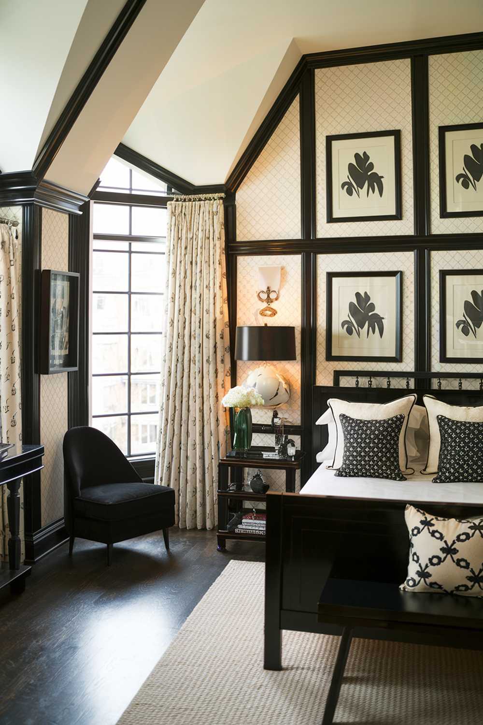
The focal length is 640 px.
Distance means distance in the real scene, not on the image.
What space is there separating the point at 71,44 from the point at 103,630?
312cm

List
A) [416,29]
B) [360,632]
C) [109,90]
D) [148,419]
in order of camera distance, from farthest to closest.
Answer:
1. [148,419]
2. [416,29]
3. [109,90]
4. [360,632]

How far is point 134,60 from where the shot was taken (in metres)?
3.77

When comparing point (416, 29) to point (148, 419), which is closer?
point (416, 29)

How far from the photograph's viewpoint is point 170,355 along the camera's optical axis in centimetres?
519

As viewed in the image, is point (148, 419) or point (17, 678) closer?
point (17, 678)

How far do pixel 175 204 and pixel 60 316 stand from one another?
1415 millimetres

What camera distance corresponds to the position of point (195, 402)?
5156 millimetres

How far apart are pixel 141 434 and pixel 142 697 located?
9.55 feet

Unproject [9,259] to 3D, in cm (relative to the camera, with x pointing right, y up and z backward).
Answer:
(-152, 68, -418)

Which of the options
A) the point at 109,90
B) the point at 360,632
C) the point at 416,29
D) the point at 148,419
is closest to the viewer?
the point at 360,632

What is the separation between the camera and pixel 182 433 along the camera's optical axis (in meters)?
5.15

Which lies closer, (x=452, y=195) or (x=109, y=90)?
(x=109, y=90)

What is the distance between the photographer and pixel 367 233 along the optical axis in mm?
4996

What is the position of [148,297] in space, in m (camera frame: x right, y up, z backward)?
(-0.80, 0.56, -5.50)

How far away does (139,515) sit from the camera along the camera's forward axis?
435cm

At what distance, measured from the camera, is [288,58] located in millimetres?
4754

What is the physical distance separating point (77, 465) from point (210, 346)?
55.2 inches

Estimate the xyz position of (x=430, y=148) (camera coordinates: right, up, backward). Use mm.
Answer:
(1444, 1636, -4863)

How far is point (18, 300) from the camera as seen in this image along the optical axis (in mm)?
4285

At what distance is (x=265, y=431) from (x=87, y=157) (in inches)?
97.5

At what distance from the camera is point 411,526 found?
280cm

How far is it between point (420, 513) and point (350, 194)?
3.01 meters
